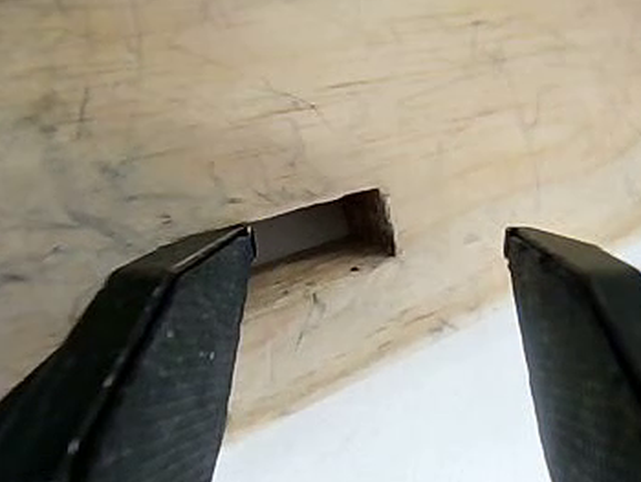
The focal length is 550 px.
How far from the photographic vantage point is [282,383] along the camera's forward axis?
0.104 meters

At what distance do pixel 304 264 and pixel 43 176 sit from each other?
4.7 centimetres

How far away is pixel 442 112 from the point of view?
0.117 meters

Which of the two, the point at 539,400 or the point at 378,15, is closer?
the point at 539,400

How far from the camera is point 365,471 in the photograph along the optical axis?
11.7 centimetres

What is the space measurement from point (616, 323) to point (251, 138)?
6.8 centimetres

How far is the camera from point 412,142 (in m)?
0.114

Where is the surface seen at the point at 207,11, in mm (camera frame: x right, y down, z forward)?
(-20, -41, 101)

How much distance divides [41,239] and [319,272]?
46 millimetres

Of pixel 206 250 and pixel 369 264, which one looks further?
pixel 369 264

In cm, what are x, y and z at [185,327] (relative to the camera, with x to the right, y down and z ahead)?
(-1.7, 1.1, 7.3)

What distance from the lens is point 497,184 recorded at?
0.121 meters

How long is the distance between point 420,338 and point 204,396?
0.050 meters

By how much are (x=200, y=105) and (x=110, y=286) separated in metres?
0.040

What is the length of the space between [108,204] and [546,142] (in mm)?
96

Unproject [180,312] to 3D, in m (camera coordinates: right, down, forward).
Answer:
(-0.017, 0.009, 0.072)

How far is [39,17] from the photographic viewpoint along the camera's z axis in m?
0.092

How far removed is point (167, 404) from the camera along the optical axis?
0.070 m

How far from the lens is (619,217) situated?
13.6 centimetres

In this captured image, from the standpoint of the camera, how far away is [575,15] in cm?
13.2

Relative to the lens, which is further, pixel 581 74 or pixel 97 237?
pixel 581 74
